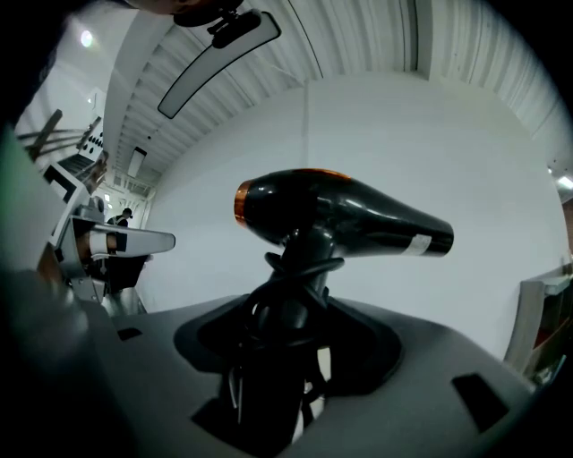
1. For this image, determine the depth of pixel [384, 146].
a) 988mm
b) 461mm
b
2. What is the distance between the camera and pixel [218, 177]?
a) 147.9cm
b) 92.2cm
b
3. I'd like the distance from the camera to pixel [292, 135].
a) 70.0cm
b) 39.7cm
a
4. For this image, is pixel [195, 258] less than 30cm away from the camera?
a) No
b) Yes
a
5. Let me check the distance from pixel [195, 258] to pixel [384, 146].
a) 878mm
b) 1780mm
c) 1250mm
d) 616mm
c
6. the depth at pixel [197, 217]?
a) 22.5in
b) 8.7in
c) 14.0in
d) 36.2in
d
